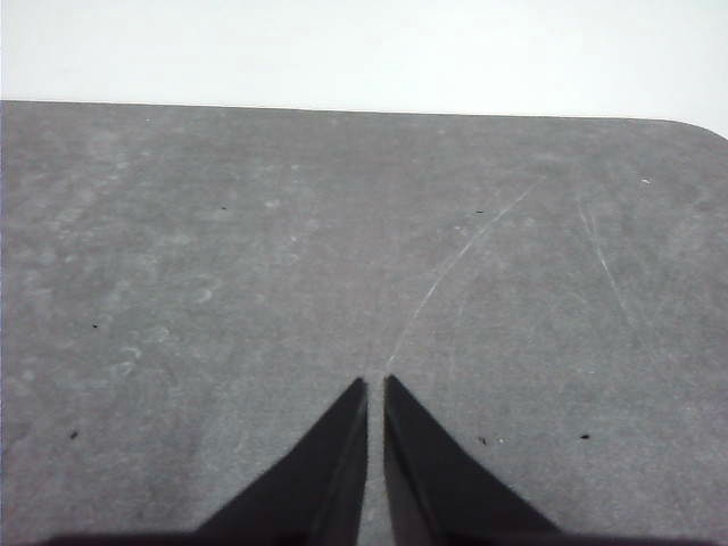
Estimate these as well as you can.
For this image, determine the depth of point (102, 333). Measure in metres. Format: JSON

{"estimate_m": 0.303}

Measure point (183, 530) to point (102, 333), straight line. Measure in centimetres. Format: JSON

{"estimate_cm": 14.2}

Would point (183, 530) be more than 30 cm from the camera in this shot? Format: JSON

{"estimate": false}

